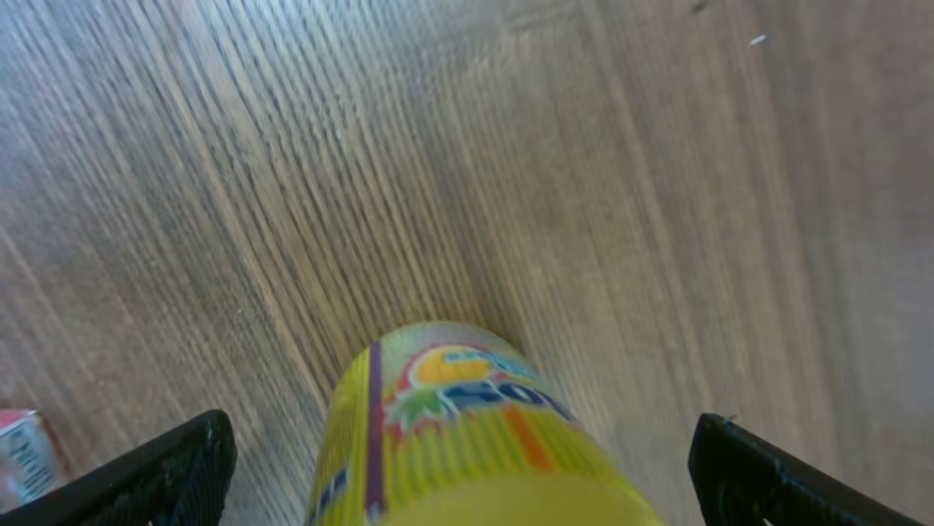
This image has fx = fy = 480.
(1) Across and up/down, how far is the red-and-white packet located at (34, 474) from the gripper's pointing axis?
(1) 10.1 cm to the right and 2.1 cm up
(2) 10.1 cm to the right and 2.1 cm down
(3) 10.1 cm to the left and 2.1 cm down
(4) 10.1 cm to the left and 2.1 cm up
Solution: 3
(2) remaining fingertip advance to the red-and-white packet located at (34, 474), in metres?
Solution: 0.008 m.
